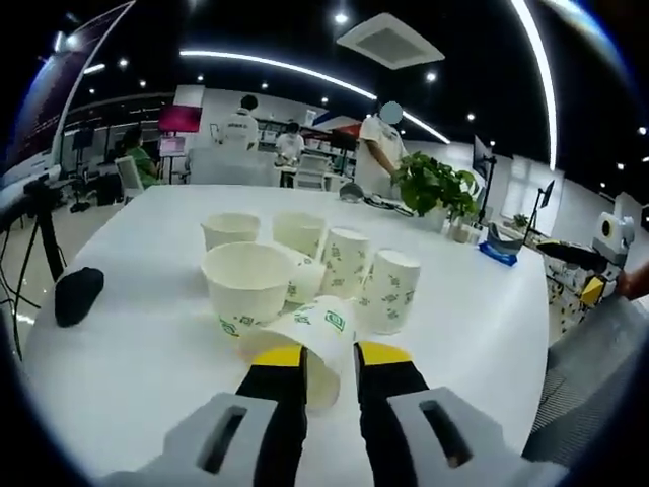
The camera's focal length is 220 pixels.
Question: From the camera's point of view, is pixel <253, 97> or the tipped cup seen at <304, 340> farther away?
Answer: pixel <253, 97>

Question: How far are the tipped cup seen at <304, 340> and pixel <253, 97> from each other? Roughly is fine.
Answer: 104 inches

Question: depth from camera for pixel <380, 81>
Roughly is fine.
Answer: 119 inches

Question: What is the distance between the camera and pixel <157, 297>? Roughly is fine.
Answer: 7 inches

Question: How far back from the lens is pixel <193, 281>? Roughly is fine.
Answer: 9 inches

Question: Say the depth of pixel <366, 108>. Roughly is fine.
Answer: 195 inches

Question: Distance of pixel <329, 361> from the lens? Roughly is fine.
Answer: 4 inches

